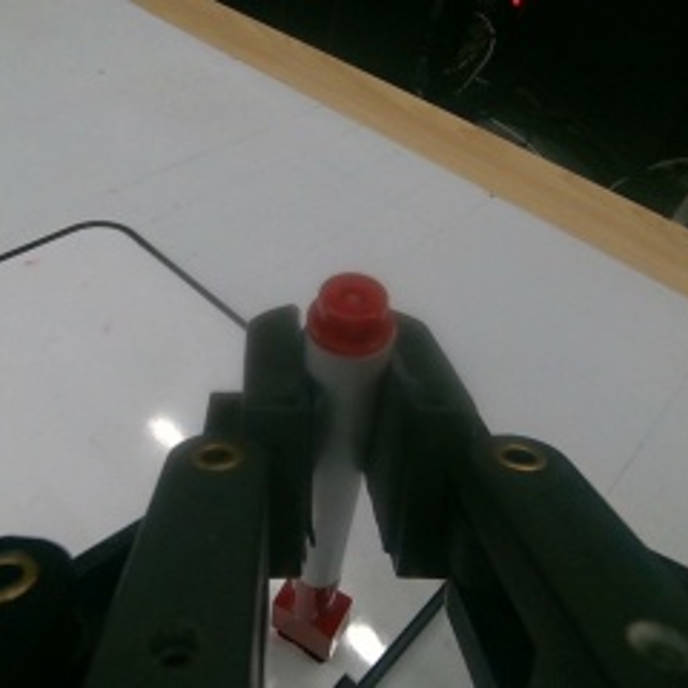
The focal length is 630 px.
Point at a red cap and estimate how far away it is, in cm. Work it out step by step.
Pixel: (351, 322)
Opposite edges: (335, 353), (372, 279)
Apparent span = √((372 − 335)² + (353 − 279)²) = 83 px
Actual span ≈ 1.2 cm
Depth = focal length × actual span / apparent span = 630 × 1.2 / 83 = 9.1 cm
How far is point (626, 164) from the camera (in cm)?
154.8
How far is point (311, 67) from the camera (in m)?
0.46
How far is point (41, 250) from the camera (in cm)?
25.7
